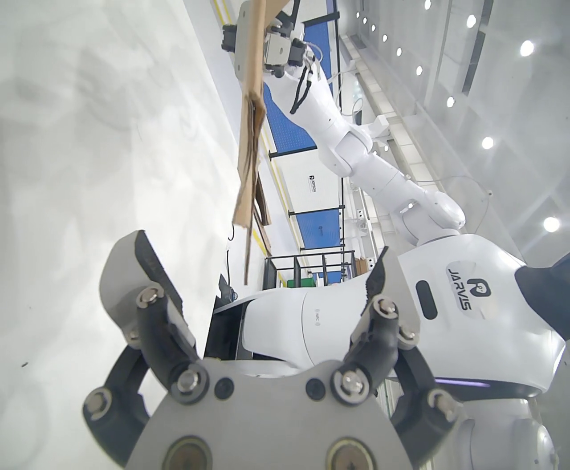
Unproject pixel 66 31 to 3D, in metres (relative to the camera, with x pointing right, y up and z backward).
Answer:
(-0.212, 0.213, -0.185)

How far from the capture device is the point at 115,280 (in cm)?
8.3

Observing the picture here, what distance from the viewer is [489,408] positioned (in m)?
0.293

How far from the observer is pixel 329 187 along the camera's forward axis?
376.1 cm

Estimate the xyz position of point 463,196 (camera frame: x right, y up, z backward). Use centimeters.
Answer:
(329.7, 73.8, -351.0)

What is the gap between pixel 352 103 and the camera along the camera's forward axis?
4.984m

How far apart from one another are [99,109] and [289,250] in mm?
3750

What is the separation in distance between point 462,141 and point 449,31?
5.760 ft

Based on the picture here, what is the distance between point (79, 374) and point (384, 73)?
266.52 inches

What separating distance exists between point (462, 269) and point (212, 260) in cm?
46.5

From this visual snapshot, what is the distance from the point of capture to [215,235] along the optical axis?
0.484m

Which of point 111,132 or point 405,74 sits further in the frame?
point 405,74

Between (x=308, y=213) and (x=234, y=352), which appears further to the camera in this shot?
(x=308, y=213)

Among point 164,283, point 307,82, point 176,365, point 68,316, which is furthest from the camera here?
point 307,82

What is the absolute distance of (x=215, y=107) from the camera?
1.734 ft

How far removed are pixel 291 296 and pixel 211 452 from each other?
0.549 m

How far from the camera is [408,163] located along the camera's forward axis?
4.399 metres

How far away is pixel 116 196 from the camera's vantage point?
0.243 metres

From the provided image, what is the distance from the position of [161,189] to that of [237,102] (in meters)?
2.603

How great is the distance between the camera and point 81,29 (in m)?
0.202

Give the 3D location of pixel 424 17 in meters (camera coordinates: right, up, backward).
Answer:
(2.687, 3.923, -3.348)

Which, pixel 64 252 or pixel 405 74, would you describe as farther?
pixel 405 74

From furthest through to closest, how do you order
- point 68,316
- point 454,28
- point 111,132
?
1. point 454,28
2. point 111,132
3. point 68,316
